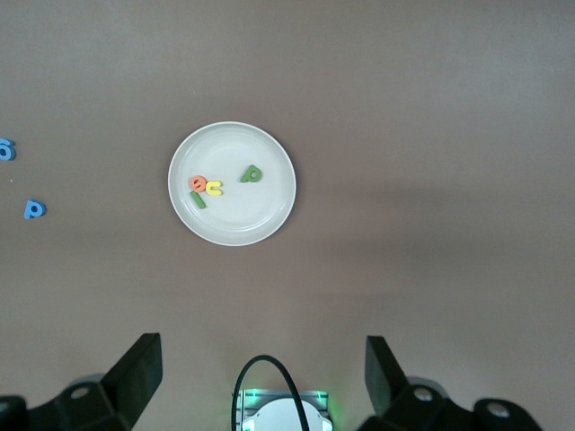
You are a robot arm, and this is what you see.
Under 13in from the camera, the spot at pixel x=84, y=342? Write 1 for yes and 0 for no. 0
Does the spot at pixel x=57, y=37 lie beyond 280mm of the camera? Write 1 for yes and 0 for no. 1
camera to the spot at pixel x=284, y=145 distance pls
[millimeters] 551mm.
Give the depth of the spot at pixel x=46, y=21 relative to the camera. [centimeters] 48.6cm.
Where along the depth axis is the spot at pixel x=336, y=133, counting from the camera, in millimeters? 548mm.
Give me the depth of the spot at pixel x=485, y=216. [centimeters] 60.1cm.
